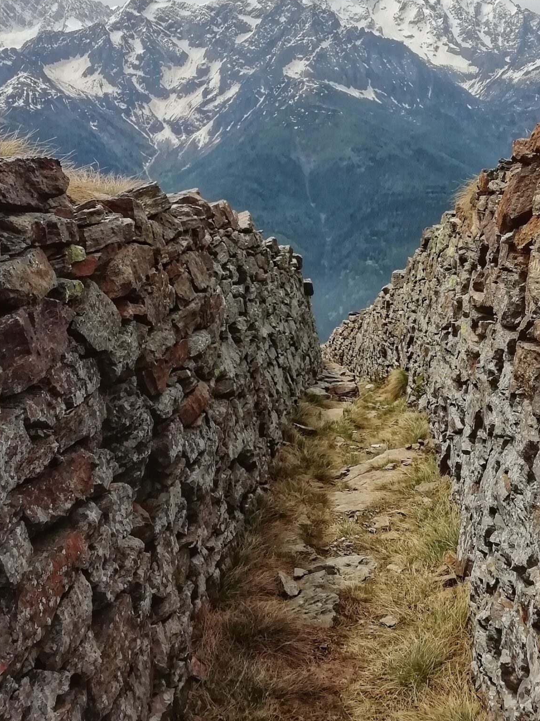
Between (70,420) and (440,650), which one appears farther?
(440,650)

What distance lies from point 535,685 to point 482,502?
2995 millimetres

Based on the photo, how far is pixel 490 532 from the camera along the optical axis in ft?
26.7

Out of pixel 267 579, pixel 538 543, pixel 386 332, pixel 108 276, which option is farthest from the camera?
pixel 386 332

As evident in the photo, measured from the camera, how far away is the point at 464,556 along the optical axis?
9522mm

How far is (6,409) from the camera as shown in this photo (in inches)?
213

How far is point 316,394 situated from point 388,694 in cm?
1516

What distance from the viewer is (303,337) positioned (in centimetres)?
2599

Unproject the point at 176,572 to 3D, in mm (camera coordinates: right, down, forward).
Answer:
(-1106, 2487, 8368)

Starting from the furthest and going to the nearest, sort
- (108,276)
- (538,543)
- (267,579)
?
(267,579)
(108,276)
(538,543)

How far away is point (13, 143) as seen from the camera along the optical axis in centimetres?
936

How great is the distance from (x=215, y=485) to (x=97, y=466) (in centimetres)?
372

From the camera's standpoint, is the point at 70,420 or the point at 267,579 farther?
the point at 267,579

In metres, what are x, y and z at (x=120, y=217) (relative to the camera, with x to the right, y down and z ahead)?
(-1.75, -1.69, 7.66)

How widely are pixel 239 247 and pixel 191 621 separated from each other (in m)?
8.53

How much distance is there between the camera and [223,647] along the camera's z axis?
887 centimetres

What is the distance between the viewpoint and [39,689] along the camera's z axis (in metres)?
5.38

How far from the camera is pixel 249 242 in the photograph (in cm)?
1675

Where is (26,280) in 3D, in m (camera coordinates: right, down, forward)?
(-2.06, -0.69, 5.66)

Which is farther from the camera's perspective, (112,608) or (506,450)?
(506,450)

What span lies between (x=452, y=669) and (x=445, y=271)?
9.78m

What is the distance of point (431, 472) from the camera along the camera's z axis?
13335 mm

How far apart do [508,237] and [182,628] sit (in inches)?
242
